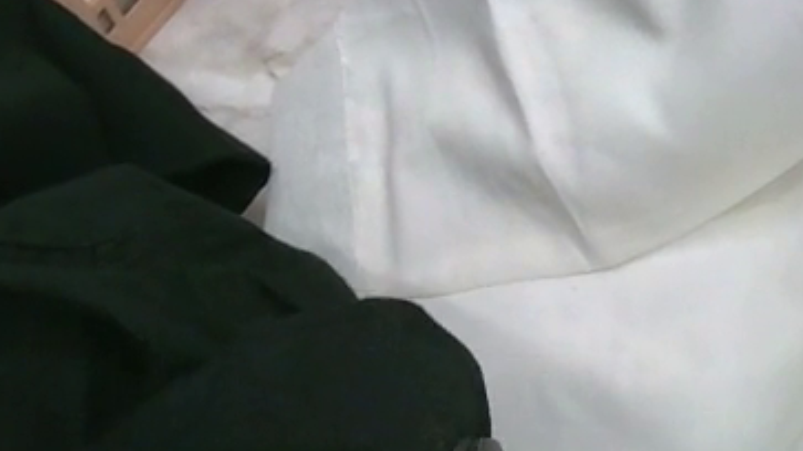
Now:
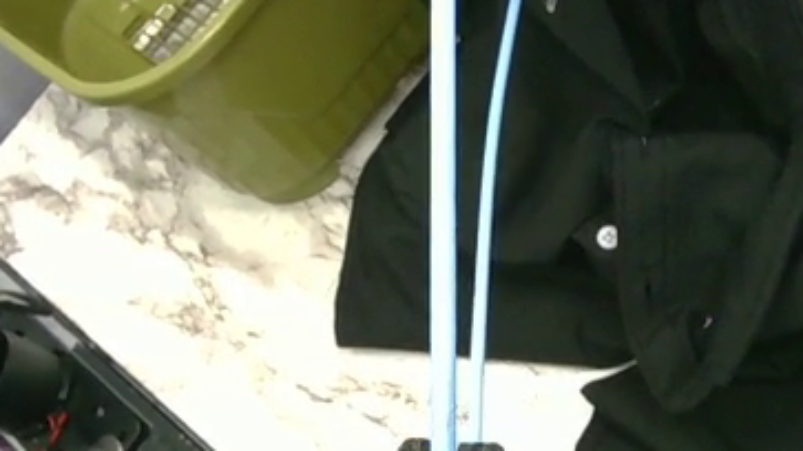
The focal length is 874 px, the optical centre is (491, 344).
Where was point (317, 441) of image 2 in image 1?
out of view
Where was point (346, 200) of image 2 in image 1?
out of view
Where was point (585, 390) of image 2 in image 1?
out of view
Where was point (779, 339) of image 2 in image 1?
out of view
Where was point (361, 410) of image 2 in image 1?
out of view
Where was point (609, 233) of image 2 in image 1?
out of view
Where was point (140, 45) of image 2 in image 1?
out of view
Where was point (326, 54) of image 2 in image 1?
out of view
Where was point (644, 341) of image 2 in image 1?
out of view
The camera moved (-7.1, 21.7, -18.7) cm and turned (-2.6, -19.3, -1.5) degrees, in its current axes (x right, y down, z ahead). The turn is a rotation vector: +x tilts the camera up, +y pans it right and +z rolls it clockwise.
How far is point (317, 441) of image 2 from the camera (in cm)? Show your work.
Same point in image 1: out of view, so can't triangulate
Estimated depth ≈ 54.5 cm
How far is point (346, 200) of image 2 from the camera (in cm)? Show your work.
Same point in image 1: out of view, so can't triangulate
Estimated depth ≈ 60.6 cm
